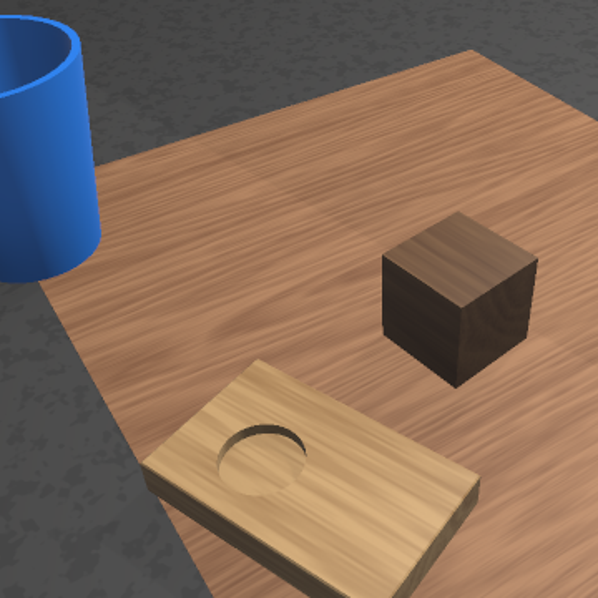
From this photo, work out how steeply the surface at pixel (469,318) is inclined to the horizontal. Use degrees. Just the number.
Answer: 90
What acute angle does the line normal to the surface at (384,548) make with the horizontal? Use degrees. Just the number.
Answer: 90
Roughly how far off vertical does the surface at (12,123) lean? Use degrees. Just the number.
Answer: 8
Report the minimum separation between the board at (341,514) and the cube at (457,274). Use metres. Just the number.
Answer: 0.035
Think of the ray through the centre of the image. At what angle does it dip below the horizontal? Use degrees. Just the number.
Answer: 41
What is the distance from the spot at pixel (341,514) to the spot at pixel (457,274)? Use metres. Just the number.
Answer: 0.085
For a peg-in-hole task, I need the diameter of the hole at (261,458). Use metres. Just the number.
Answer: 0.026
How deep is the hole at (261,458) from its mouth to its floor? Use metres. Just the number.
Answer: 0.004
